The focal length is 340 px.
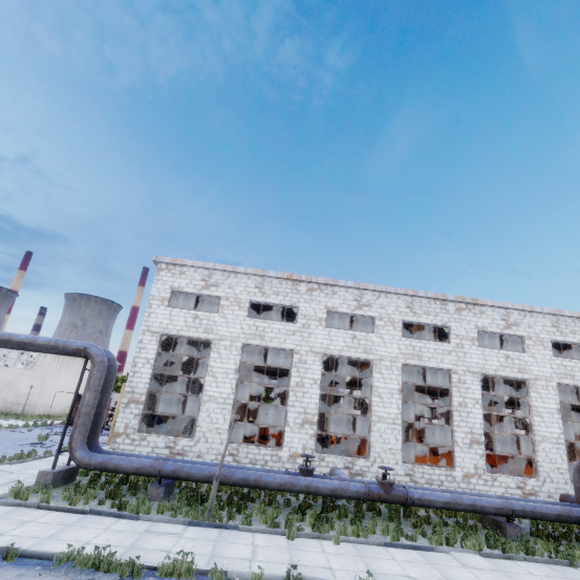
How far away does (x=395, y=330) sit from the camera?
1932cm

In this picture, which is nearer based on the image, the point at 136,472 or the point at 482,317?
the point at 136,472

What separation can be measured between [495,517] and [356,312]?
11.1m

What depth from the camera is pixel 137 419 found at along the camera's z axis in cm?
1678

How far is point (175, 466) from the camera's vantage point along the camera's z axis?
12325mm

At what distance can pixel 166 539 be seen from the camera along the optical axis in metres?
8.68

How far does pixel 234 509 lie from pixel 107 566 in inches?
243

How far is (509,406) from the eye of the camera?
35.3 metres

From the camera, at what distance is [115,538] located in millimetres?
8380

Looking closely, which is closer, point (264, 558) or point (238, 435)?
point (264, 558)

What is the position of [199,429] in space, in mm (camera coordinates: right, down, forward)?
(-4576, 7187, 16802)

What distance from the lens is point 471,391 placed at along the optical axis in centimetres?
1839

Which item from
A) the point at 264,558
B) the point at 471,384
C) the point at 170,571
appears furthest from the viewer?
the point at 471,384

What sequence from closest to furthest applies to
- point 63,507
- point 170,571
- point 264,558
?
point 170,571
point 264,558
point 63,507

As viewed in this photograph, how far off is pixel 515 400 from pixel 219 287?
34.8m

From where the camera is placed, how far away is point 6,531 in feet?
26.5

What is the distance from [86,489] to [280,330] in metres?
10.9

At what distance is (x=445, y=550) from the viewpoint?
1007 centimetres

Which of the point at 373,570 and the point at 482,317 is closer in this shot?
the point at 373,570

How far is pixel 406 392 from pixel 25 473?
32.0m

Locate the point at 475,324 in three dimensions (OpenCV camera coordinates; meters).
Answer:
(11.03, 2.18, 19.80)

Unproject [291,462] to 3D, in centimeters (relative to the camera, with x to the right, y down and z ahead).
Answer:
(6, 875, 1655)

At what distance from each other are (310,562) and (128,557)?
14.4 feet
